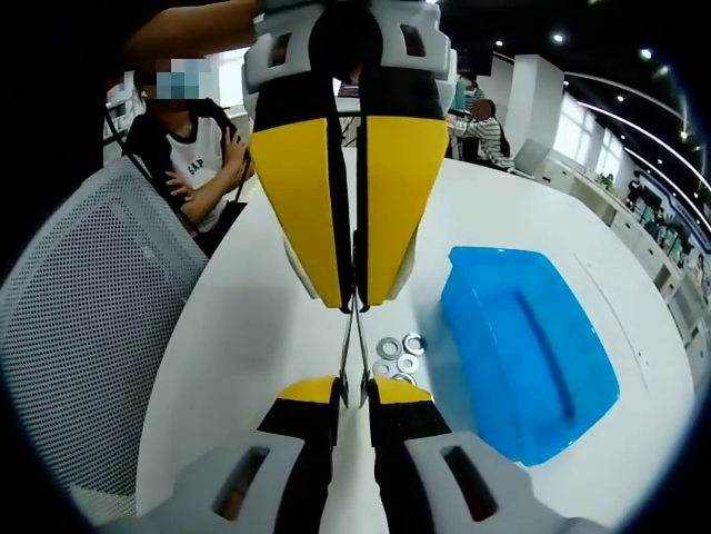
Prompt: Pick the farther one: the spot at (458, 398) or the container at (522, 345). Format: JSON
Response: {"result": "container at (522, 345)"}

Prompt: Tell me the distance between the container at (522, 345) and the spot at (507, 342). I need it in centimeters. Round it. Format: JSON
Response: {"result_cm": 2}

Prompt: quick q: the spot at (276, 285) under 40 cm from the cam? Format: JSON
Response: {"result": true}

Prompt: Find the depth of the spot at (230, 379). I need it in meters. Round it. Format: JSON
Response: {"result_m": 0.14}

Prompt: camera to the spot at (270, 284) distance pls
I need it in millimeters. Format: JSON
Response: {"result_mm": 208}

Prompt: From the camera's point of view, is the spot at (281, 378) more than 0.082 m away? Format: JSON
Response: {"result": true}

